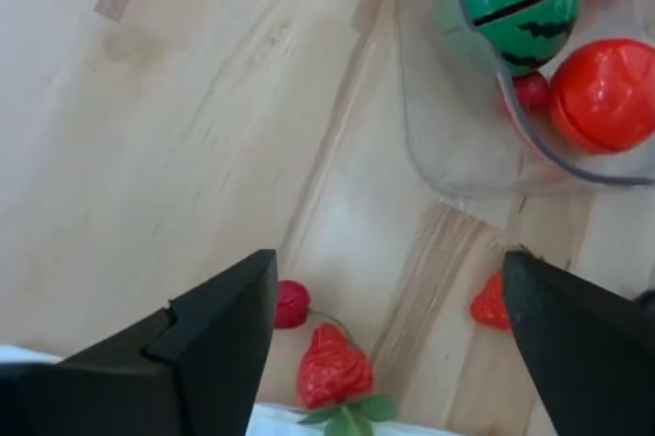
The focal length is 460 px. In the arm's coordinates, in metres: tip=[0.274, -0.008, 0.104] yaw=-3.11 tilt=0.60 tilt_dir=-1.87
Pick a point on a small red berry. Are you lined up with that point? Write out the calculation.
Small red berry: pixel (292, 305)
Spot straight below the gripper: (322, 280)
Error right in the image ~ -0.014 m
Error up in the image ~ -0.011 m
Image right, in the arm's axes = (cos(yaw), sin(yaw)) = (cos(-3.11), sin(-3.11)) = (-1.000, -0.032)
Image up, in the arm's axes = (-sin(yaw), cos(yaw)) = (0.032, -1.000)
Move = error right * image right + error up * image up = -0.014 * (-1.000, -0.032) + (-0.011) * (0.032, -1.000) = (0.014, 0.011) m
New position = tip + move = (0.274, -0.008) + (0.014, 0.011) = (0.288, 0.003) m
Distance to move = sqrt(0.014**2 + 0.011**2) = 0.018 m
Lined up (within 0.02 m)? 0.018 < 0.02, so yes
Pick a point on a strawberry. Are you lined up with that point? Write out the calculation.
Strawberry: pixel (333, 365)
Spot straight below the gripper: (322, 280)
Error right in the image ~ 0.002 m
Error up in the image ~ -0.035 m
Image right, in the arm's axes = (cos(yaw), sin(yaw)) = (cos(-3.11), sin(-3.11)) = (-1.000, -0.032)
Image up, in the arm's axes = (-sin(yaw), cos(yaw)) = (0.032, -1.000)
Move = error right * image right + error up * image up = 0.002 * (-1.000, -0.032) + (-0.035) * (0.032, -1.000) = (-0.003, 0.035) m
New position = tip + move = (0.274, -0.008) + (-0.003, 0.035) = (0.271, 0.027) m
Distance to move = sqrt((-0.003)**2 + 0.035**2) = 0.035 m
Lined up (within 0.02 m)? 0.035 >= 0.02, so no
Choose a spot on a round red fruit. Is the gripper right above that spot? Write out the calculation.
Round red fruit: pixel (608, 92)
Spot straight below the gripper: (322, 280)
Error right in the image ~ 0.122 m
Error up in the image ~ 0.082 m
Image right, in the arm's axes = (cos(yaw), sin(yaw)) = (cos(-3.11), sin(-3.11)) = (-1.000, -0.032)
Image up, in the arm's axes = (-sin(yaw), cos(yaw)) = (0.032, -1.000)
Move = error right * image right + error up * image up = 0.122 * (-1.000, -0.032) + 0.082 * (0.032, -1.000) = (-0.119, -0.086) m
New position = tip + move = (0.274, -0.008) + (-0.119, -0.086) = (0.155, -0.094) m
Distance to move = sqrt((-0.119)**2 + (-0.086)**2) = 0.147 m
Lined up (within 0.02 m)? 0.147 >= 0.02, so no
